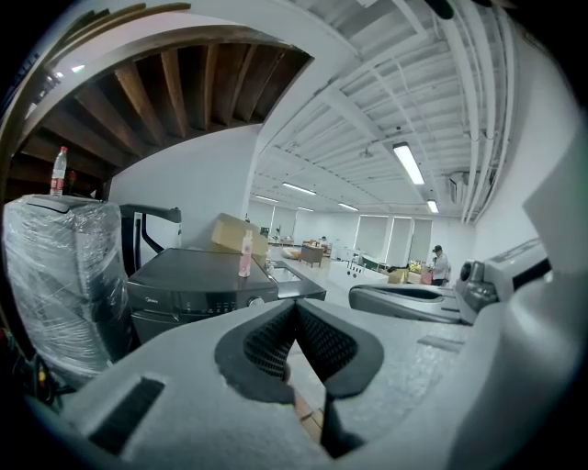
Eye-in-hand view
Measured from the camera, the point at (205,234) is 157.5 cm away.
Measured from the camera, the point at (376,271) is 435.8 cm away.
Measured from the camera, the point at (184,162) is 129.1 cm away.
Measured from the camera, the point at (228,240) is 115.8 cm away.
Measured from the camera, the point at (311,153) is 255.1 cm away.
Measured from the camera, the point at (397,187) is 300.9 cm away.
